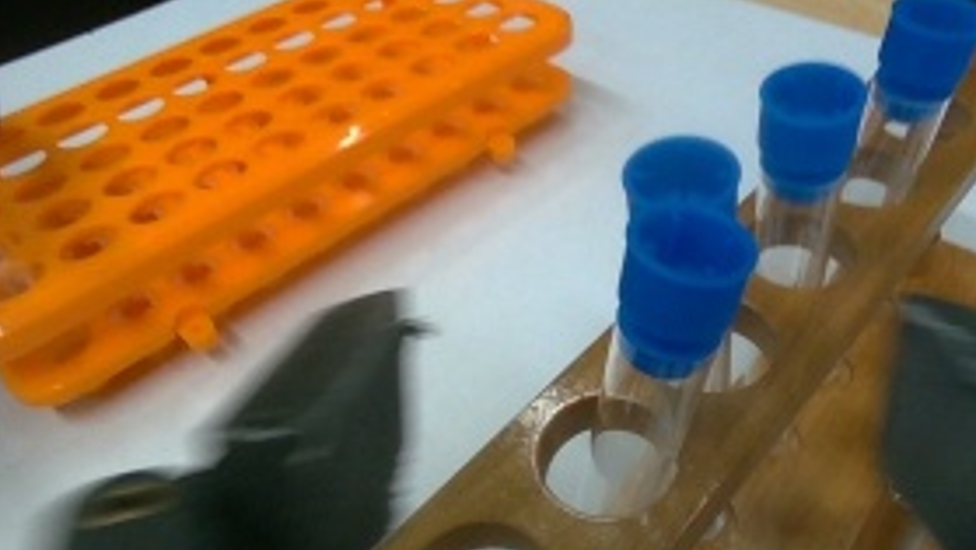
Looking at the blue cap seen at (813, 92), how wide is it, in millimetres? Digits only.
14
What's the distance to the blue cap seen at (813, 92) from the camera position, in millimetres? Digits only.
120
For this image, determine the depth of the orange plastic rack seen at (208, 166). (in millimetres) Digits only.
257
Measure how far the orange plastic rack seen at (208, 166) and the blue cap seen at (813, 92) are from each other. (in millimetres) Digits only.
212
